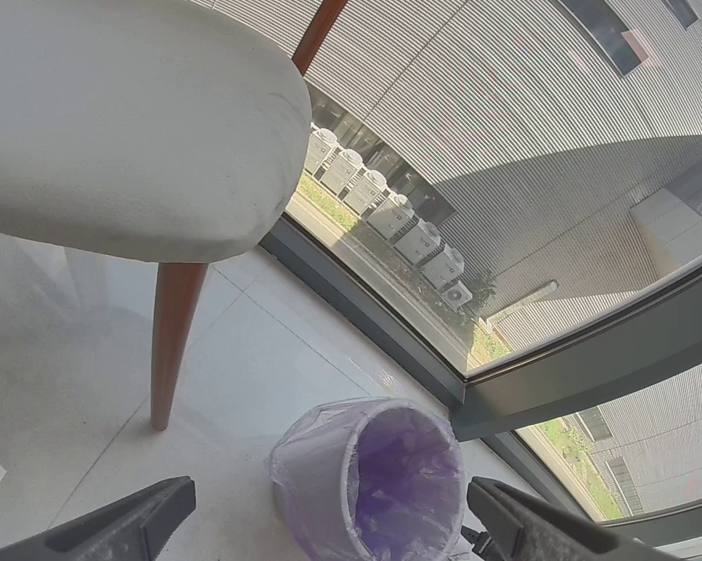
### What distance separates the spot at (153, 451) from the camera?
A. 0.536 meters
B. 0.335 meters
B.

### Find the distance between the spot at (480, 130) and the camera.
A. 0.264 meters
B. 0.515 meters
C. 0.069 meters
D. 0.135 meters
B.

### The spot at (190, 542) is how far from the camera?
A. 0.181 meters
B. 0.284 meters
B.

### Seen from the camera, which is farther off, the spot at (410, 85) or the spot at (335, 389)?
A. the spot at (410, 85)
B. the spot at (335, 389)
B.

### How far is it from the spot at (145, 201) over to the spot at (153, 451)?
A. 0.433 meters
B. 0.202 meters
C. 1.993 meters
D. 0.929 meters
A.

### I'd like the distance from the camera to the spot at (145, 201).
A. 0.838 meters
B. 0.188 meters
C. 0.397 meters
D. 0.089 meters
D.

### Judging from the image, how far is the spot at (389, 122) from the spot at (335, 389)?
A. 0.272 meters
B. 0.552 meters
B.

